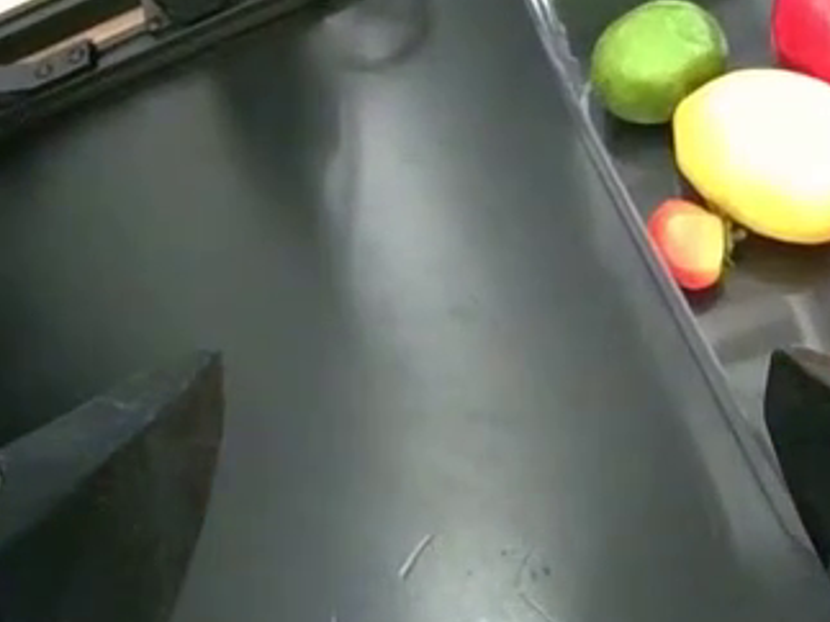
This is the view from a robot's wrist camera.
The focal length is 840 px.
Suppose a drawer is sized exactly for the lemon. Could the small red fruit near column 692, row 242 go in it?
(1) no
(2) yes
2

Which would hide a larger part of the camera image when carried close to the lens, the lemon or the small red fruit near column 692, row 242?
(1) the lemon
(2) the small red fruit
1

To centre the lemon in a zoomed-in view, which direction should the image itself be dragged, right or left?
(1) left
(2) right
1

